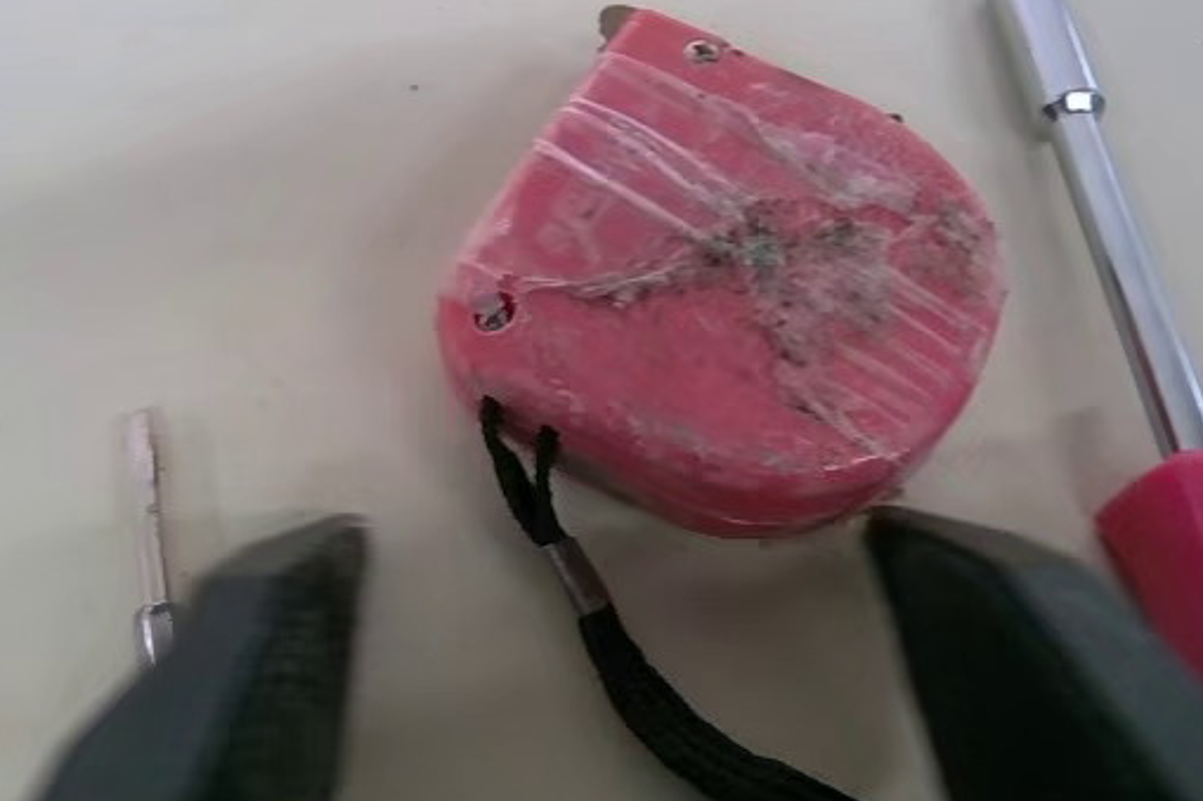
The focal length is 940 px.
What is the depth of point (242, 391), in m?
0.113
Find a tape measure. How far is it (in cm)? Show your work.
Pixel: (733, 341)
Endpoints: (516, 173), (955, 415)
Span in pixels = sqrt((955 - 516)^2 + (415 - 173)^2) = 501 px
Physical span ≈ 5.6 cm
Depth = focal length * physical span / span in pixels = 940 * 5.6 / 501 = 10.5 cm
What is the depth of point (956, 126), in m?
0.134
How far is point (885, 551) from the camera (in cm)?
10.0
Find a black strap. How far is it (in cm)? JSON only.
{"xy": [724, 754], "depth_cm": 9.5}
